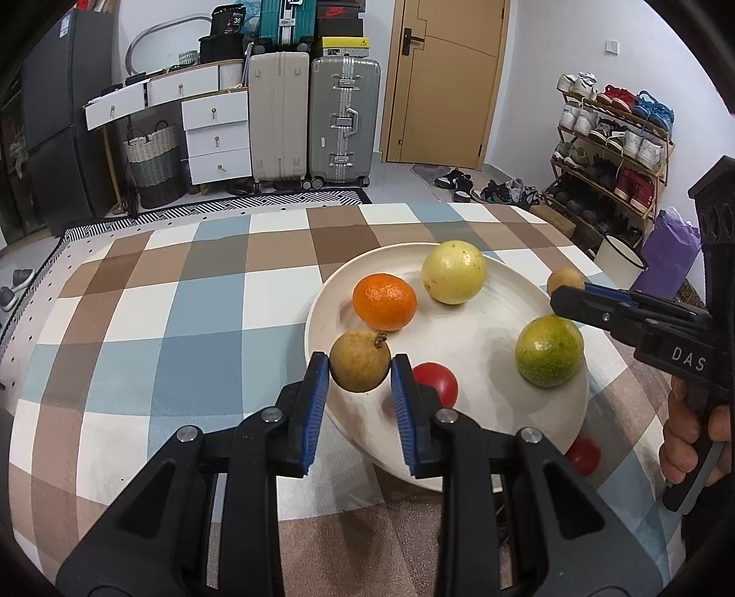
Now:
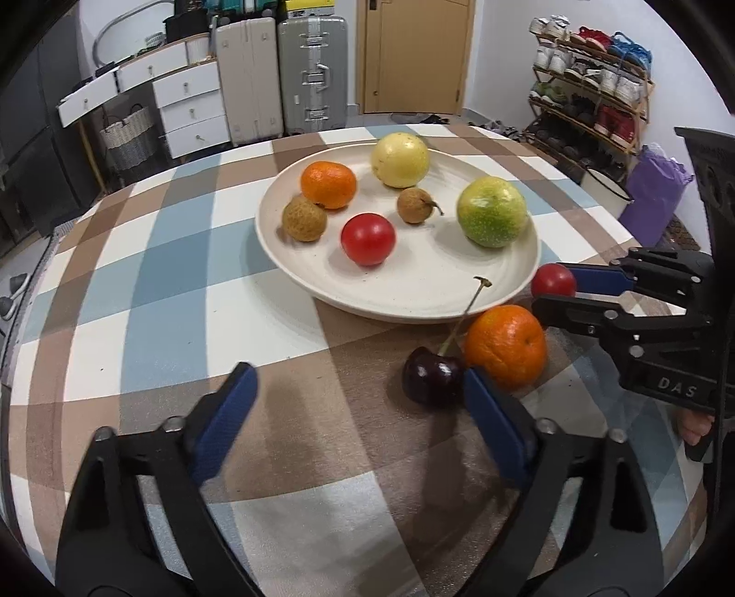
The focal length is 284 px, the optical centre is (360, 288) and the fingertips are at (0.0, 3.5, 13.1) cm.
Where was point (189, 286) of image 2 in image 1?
[222, 407]
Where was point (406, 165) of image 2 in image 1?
[463, 284]
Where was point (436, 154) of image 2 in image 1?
[487, 261]
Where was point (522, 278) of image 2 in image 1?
[572, 431]
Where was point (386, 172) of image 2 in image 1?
[442, 290]
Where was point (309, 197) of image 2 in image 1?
[365, 321]
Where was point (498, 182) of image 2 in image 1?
[565, 325]
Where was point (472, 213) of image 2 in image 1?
[536, 360]
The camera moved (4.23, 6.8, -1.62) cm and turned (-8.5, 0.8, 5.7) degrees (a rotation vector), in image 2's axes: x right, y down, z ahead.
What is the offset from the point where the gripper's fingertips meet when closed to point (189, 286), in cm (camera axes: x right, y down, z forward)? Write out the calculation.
In image 1: (222, 407)
Lens distortion: too large to triangulate
Depth by eye ≈ 19.3 cm
Right of the camera ≈ -13.4 cm
Down from the camera ≈ -0.2 cm
Offset = (right, down, depth) − fingertips = (-13.4, -0.2, 19.3) − (0.0, 3.5, 13.1) = (-13.4, -3.7, 6.2) cm
Between the fingers? no
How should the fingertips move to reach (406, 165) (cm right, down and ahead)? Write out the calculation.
In image 1: (463, 284)
Lens distortion: too large to triangulate
Depth by eye ≈ 24.5 cm
Right of the camera ≈ 4.3 cm
Down from the camera ≈ -11.5 cm
Offset = (right, down, depth) − fingertips = (4.3, -11.5, 24.5) − (0.0, 3.5, 13.1) = (4.3, -15.0, 11.4) cm
Between the fingers? no
